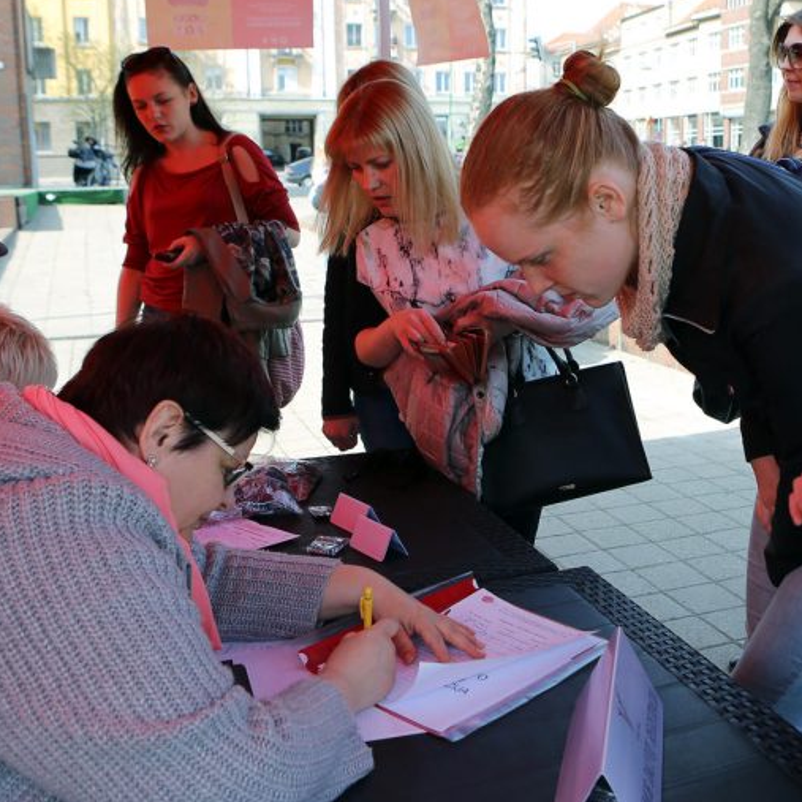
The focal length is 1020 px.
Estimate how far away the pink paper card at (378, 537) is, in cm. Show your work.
Opposite edges: (360, 516), (406, 555)
True span ≈ 10.8 cm
Apparent span = √((406 - 360)² + (555 - 516)²) = 60 px
Distance from the camera = focal length × true span / apparent span = 1020 × 10.8 / 60 = 183.6 cm
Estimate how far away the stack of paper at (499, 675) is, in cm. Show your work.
Opposite edges: (381, 710), (606, 640)
True span ≈ 30.8 cm
Apparent span = √((606 - 381)² + (710 - 640)²) = 236 px
Distance from the camera = focal length × true span / apparent span = 1020 × 30.8 / 236 = 133.1 cm
